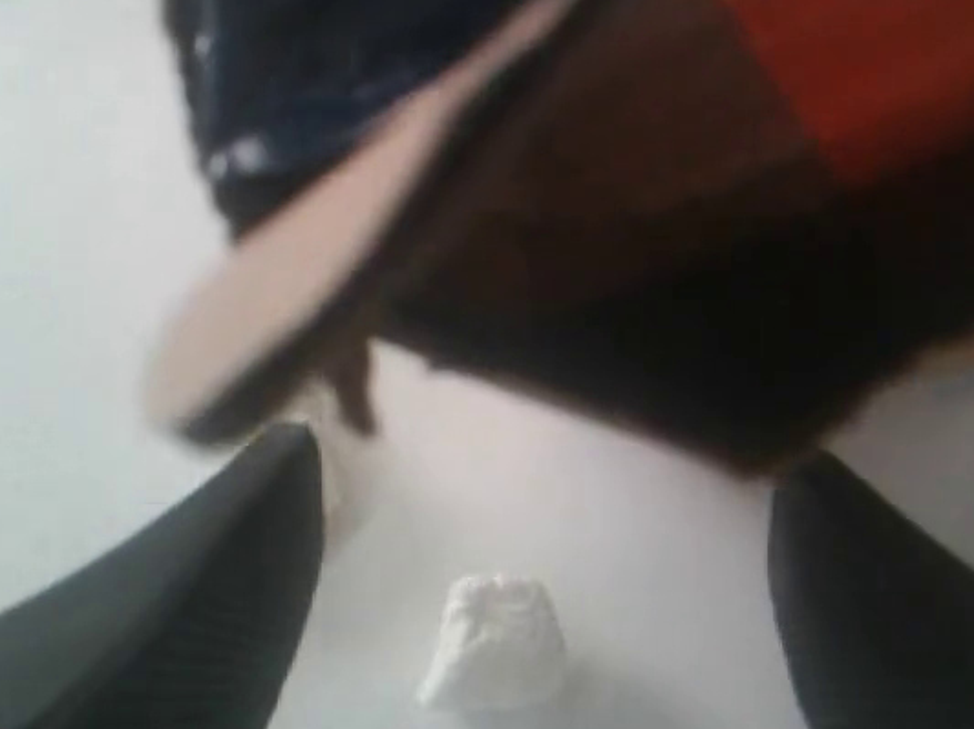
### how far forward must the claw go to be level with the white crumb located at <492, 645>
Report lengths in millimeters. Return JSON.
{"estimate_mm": 14}

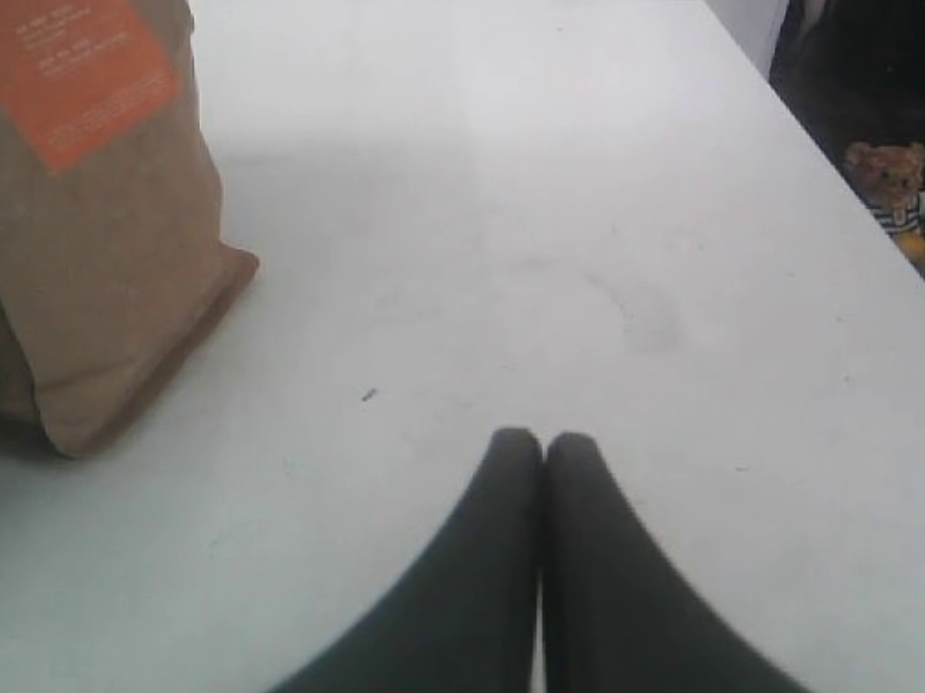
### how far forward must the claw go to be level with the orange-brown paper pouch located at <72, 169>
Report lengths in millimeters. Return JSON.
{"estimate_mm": 179}

